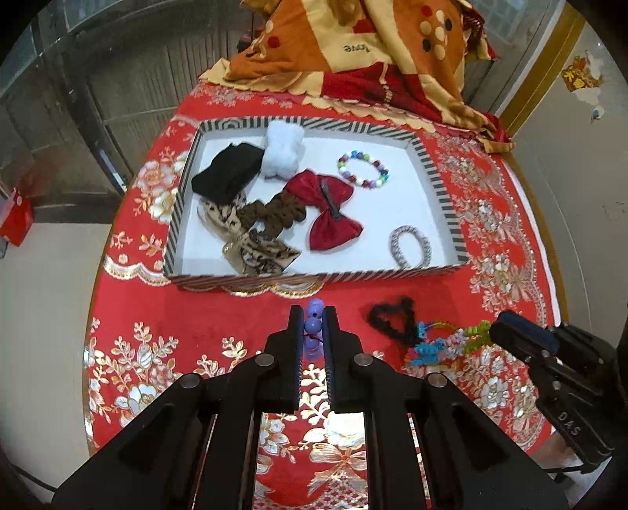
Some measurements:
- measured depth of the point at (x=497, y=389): 218 mm.
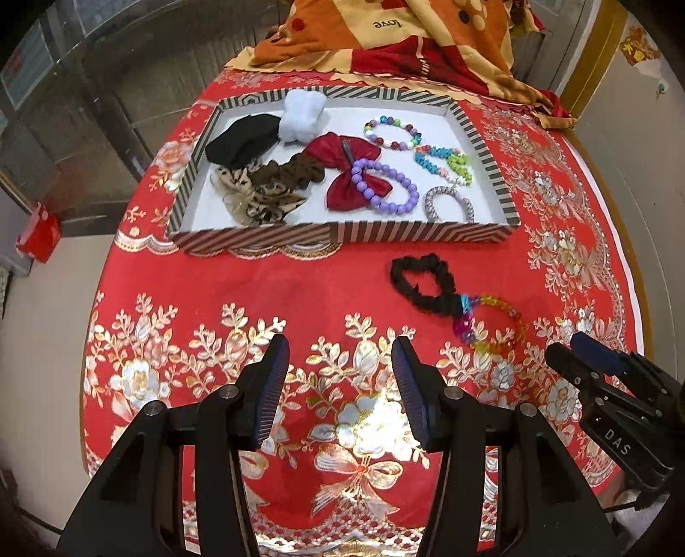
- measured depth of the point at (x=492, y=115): 346 mm.
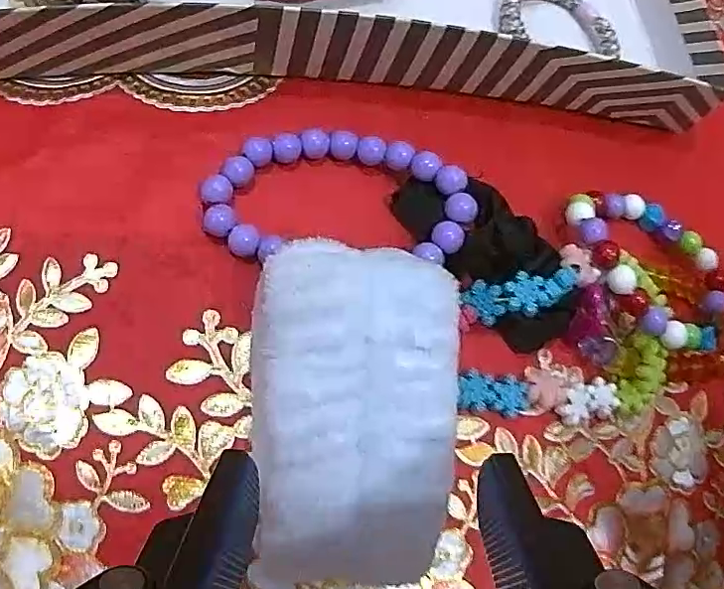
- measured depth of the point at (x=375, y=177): 193 mm.
